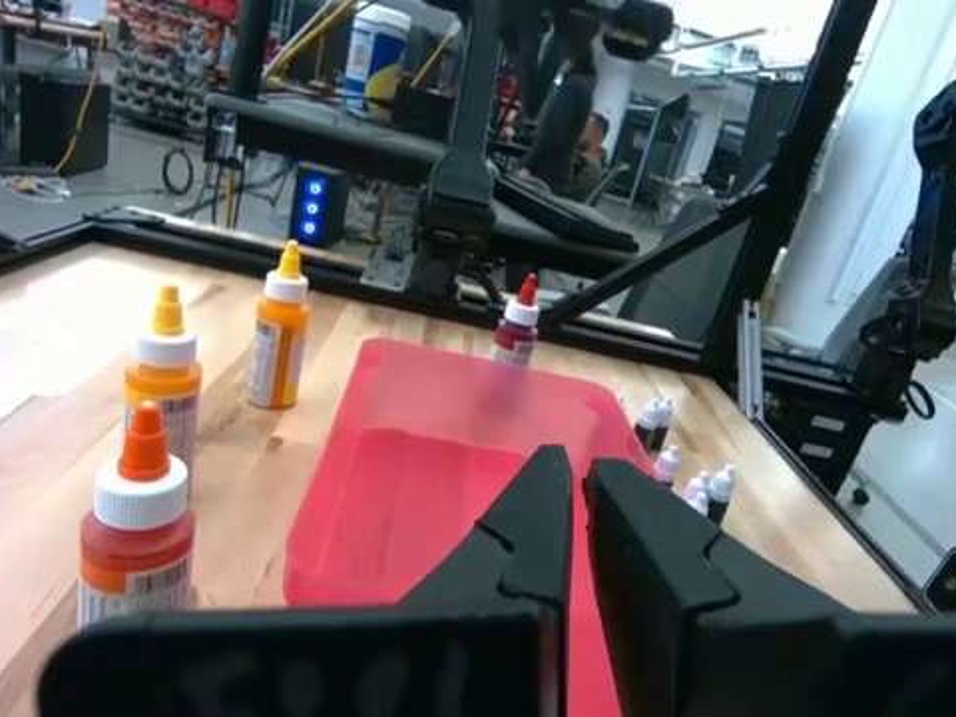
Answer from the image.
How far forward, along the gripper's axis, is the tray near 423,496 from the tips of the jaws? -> 259 mm
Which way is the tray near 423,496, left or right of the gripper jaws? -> left
